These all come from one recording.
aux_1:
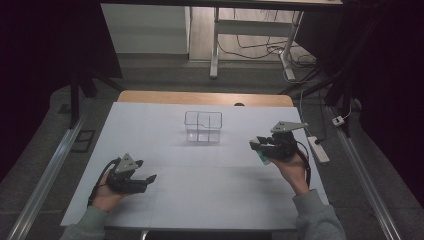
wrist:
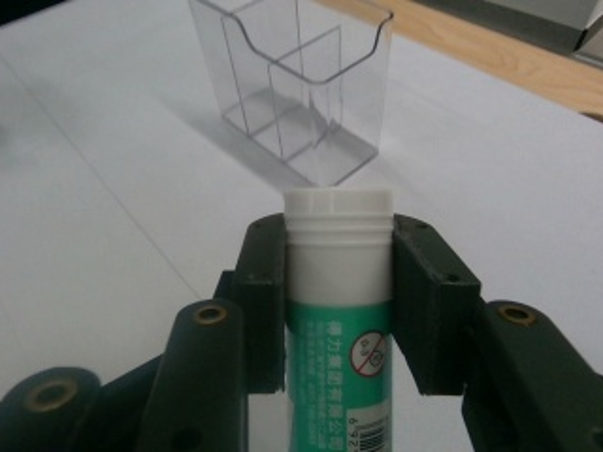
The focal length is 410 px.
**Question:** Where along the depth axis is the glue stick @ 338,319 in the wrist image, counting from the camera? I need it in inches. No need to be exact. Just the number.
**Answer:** 3

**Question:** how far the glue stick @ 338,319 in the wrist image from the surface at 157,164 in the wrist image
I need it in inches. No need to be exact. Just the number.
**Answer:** 10

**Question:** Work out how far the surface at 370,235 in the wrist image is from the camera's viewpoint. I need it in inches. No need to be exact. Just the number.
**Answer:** 4

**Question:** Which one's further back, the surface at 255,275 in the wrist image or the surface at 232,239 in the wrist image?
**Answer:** surface at 232,239 in the wrist image

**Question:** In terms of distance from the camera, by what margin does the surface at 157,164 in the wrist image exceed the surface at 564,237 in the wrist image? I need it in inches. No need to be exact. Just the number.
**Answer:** 3

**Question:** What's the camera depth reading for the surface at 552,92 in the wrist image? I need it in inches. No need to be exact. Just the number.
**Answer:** 14

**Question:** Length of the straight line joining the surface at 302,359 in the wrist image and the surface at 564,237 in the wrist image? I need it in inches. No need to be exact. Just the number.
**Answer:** 9

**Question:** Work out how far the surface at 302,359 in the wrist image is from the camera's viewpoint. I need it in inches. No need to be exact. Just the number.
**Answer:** 3

